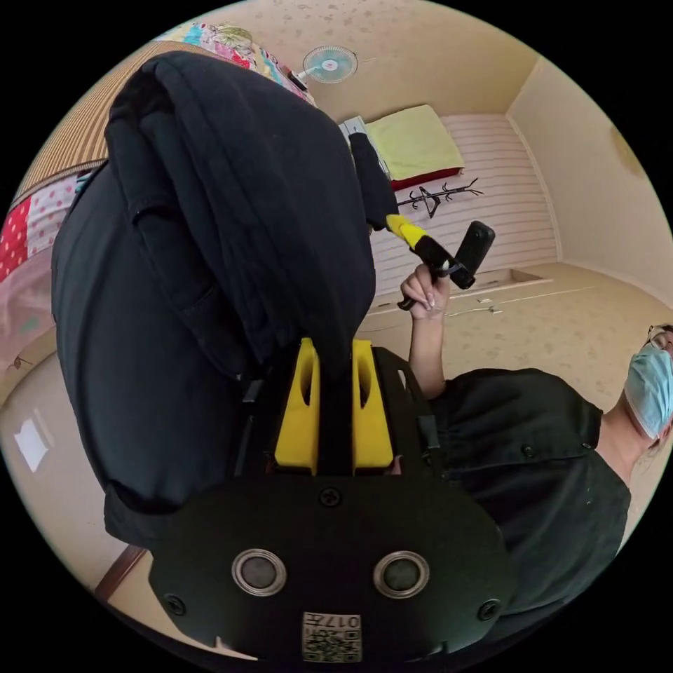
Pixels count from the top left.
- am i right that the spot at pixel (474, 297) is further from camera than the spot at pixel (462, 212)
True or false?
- false
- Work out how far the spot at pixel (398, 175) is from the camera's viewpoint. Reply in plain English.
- The spot at pixel (398, 175) sits about 1.89 metres away.
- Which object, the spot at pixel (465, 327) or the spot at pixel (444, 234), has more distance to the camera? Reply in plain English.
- That would be the spot at pixel (444, 234).
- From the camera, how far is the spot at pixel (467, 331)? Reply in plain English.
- About 1.13 metres from the camera.
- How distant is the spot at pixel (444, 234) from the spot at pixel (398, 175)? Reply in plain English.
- Just about 1.08 metres.
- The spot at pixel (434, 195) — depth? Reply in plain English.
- Estimated at 2.01 metres.
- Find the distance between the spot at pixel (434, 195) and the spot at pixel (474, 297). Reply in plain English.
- Somewhere around 1.60 metres.
